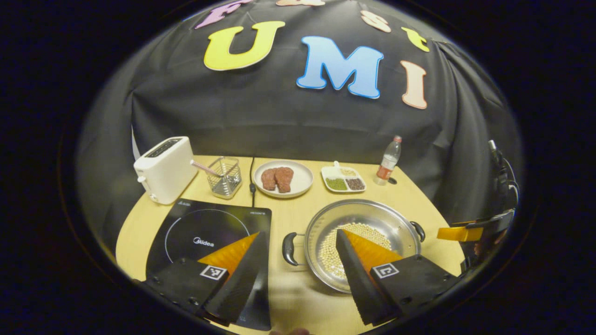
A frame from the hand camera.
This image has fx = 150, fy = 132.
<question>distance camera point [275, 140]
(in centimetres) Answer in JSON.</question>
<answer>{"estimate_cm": 65}</answer>
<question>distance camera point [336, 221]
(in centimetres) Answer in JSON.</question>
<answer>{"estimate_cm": 36}</answer>
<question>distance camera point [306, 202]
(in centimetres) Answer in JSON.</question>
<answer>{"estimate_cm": 46}</answer>
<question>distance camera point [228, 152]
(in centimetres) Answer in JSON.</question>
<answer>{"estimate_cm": 66}</answer>
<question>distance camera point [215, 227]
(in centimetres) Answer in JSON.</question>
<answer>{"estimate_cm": 29}</answer>
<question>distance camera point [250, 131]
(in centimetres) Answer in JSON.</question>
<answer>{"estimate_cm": 61}</answer>
